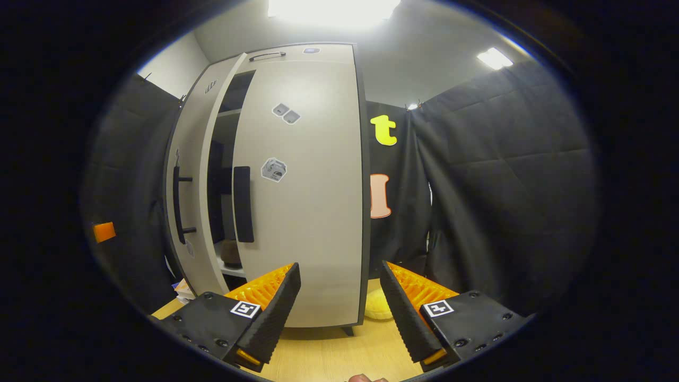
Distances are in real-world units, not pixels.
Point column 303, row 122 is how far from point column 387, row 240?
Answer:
About 41.3 in.
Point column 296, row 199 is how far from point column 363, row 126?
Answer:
About 8.3 in.
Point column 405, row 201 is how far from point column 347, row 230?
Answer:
About 37.3 in.
